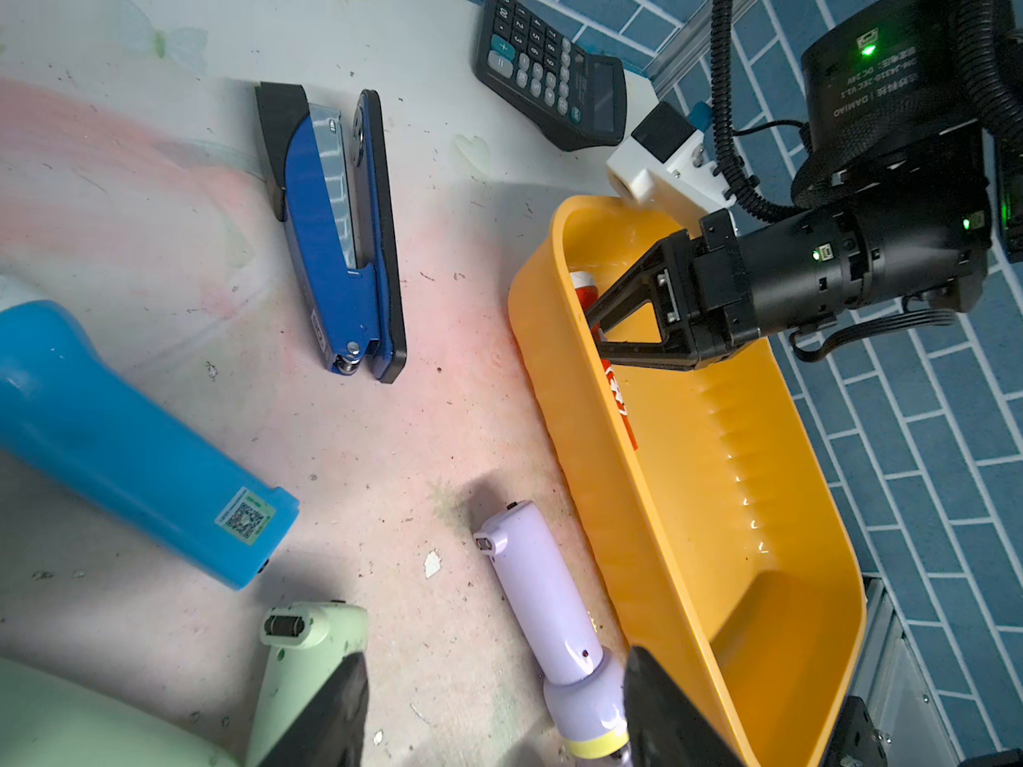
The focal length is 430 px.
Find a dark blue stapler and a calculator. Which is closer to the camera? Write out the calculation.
Dark blue stapler: at (341, 238), depth ≈ 21.4 cm
Calculator: at (563, 84), depth ≈ 38.0 cm
Comparison: 21.4 < 38.0
Answer: dark blue stapler
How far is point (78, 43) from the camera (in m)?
0.195
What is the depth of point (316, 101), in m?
0.260
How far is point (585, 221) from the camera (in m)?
0.287
